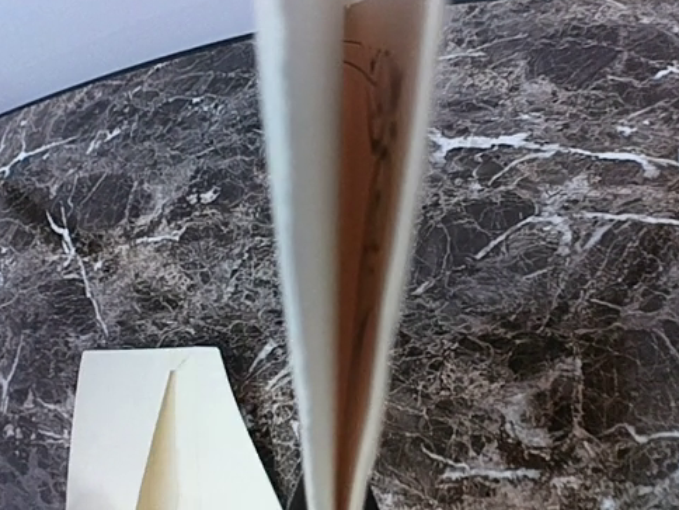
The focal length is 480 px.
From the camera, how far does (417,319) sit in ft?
0.839

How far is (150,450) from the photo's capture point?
26.7 cm

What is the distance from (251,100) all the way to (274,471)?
10.82 inches

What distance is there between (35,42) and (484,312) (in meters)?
0.558

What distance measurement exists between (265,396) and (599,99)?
0.921 ft

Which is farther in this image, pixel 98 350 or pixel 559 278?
pixel 98 350

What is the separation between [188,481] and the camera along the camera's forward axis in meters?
0.251

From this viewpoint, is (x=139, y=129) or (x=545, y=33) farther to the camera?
(x=139, y=129)

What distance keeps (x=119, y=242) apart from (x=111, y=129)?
13.9 cm

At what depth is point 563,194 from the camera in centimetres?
25.7

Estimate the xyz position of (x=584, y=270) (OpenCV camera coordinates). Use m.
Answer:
(0.132, 0.010, 0.237)

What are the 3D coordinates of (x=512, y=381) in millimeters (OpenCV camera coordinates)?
(87, 64, 226)

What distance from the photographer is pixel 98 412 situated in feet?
0.951

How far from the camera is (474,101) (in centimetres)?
30.3

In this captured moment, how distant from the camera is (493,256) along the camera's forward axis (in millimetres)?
257

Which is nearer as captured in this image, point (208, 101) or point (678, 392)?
point (678, 392)

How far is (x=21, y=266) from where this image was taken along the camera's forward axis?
1.254 ft
